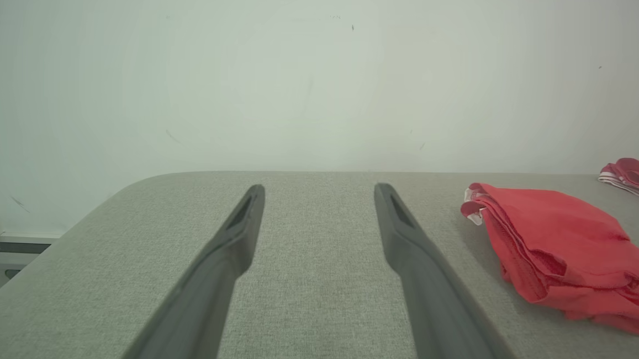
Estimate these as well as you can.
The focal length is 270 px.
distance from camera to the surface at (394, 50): 55.6 centimetres.
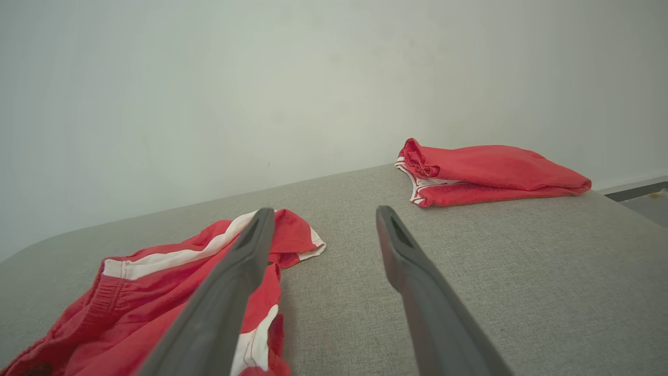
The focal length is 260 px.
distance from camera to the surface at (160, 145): 61.0 centimetres.
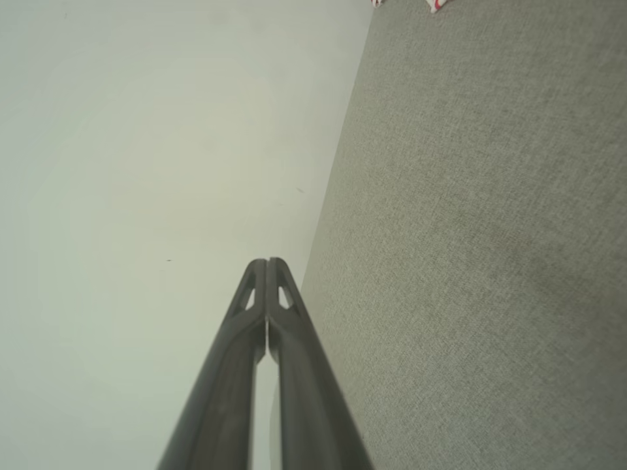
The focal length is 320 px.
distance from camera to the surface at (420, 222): 23.3 centimetres.
